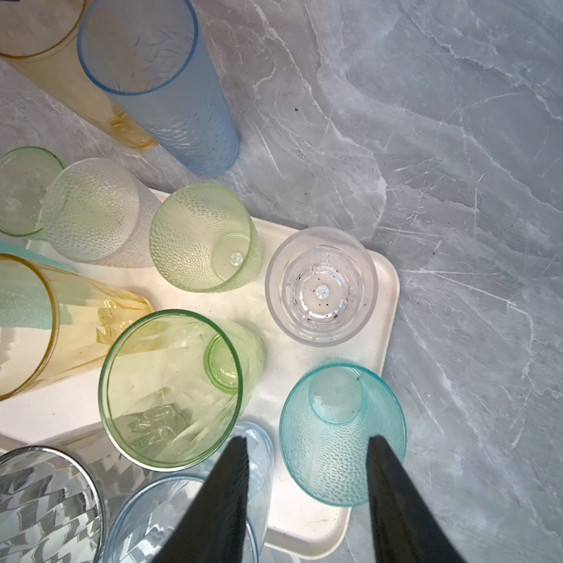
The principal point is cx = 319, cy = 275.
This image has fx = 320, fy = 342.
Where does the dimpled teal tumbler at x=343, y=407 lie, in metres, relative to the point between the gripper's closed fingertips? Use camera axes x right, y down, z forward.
[0.021, 0.030, 0.107]

